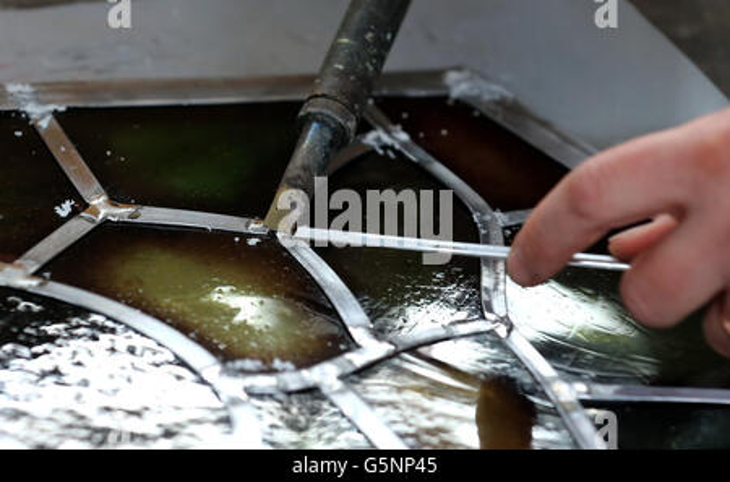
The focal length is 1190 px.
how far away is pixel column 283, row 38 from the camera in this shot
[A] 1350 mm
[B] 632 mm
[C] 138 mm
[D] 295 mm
[B]
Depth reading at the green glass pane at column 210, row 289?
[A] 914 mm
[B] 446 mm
[B]
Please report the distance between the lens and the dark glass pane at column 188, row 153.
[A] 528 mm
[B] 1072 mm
[A]
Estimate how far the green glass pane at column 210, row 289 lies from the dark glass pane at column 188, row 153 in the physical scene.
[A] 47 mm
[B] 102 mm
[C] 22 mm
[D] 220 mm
[B]
